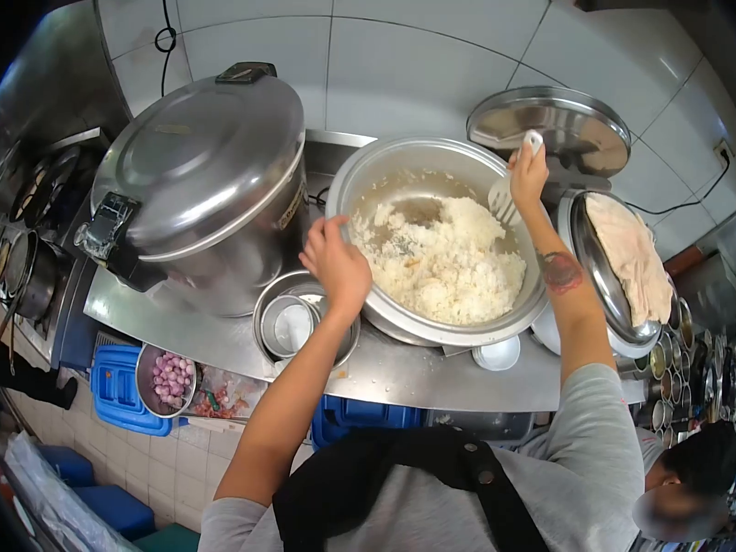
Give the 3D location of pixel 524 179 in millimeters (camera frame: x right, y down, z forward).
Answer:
(253, -162, 396)

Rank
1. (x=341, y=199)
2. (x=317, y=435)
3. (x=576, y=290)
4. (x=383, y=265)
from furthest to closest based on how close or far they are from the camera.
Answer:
(x=317, y=435), (x=383, y=265), (x=341, y=199), (x=576, y=290)

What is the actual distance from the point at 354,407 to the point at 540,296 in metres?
0.64

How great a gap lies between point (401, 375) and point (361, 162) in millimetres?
447

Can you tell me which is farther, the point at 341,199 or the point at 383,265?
the point at 383,265

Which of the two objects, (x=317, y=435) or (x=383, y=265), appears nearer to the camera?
(x=383, y=265)

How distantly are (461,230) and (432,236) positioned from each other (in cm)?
7.6

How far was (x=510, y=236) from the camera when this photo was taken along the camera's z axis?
576mm

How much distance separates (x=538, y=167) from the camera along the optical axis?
384 millimetres

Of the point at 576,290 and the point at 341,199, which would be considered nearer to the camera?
the point at 576,290

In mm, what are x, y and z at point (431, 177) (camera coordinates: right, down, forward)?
(148, -235, 632)

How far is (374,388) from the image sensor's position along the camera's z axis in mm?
581

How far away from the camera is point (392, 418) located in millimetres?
819

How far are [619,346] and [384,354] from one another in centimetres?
52.9

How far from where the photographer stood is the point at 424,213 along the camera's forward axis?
645 mm

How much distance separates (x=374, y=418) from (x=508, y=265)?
615mm

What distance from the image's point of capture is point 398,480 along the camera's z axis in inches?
8.09

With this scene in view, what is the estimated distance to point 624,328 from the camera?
390mm

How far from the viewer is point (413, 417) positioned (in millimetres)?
812

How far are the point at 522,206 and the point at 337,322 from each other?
1.131 feet

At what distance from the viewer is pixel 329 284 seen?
14.73 inches

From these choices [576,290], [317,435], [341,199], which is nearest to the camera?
[576,290]

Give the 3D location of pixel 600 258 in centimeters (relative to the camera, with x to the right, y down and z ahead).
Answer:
(45.3, -4.0, 41.7)
